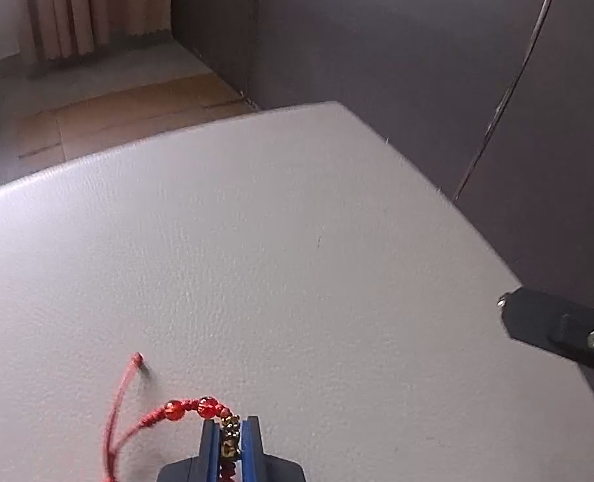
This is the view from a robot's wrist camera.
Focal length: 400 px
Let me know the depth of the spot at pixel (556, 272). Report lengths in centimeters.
The depth is 51.4 cm.
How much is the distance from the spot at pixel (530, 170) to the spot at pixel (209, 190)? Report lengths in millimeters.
About 502 mm apart.
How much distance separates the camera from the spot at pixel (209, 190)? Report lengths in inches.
8.6 in from the camera.
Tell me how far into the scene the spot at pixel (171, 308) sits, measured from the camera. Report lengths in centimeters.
Maybe 16.4 cm.
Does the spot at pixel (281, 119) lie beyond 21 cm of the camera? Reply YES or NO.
YES
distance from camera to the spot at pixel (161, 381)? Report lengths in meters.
Estimated at 0.142 m.
